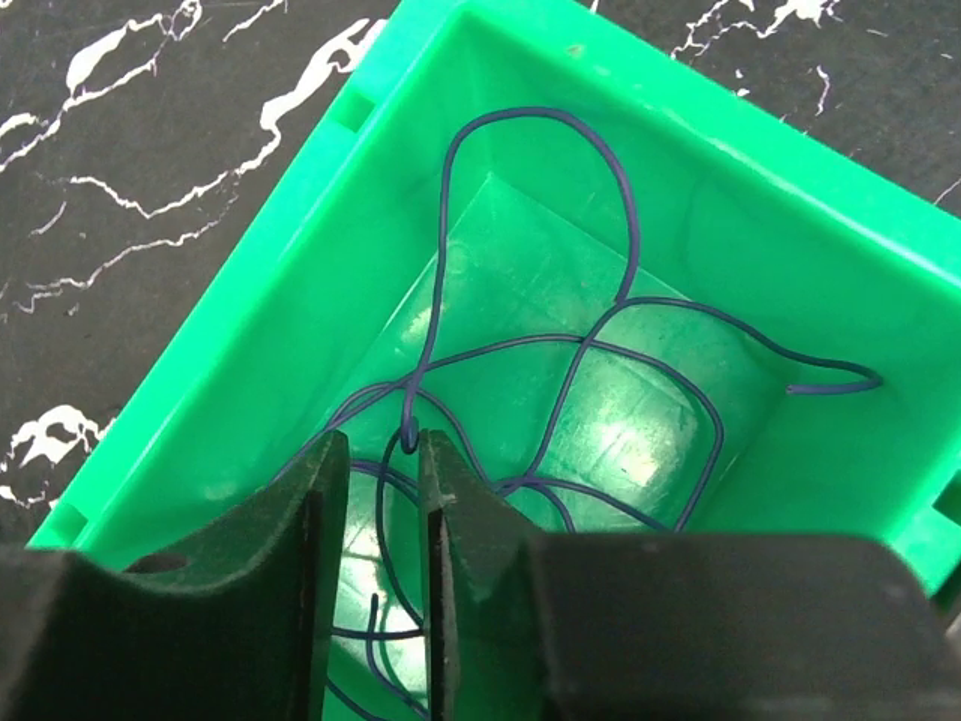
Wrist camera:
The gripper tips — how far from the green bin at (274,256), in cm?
5.2 cm
